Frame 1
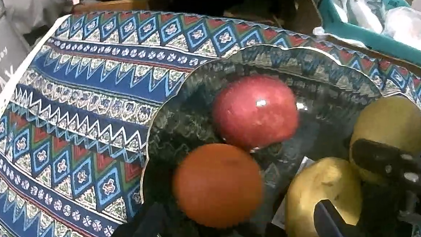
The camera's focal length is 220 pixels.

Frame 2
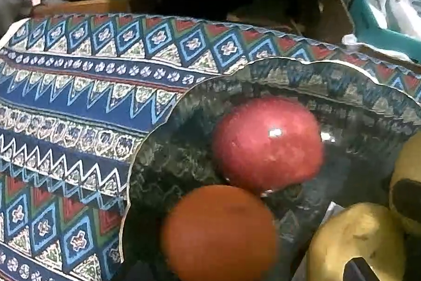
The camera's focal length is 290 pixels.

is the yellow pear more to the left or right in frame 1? right
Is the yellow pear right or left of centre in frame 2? right
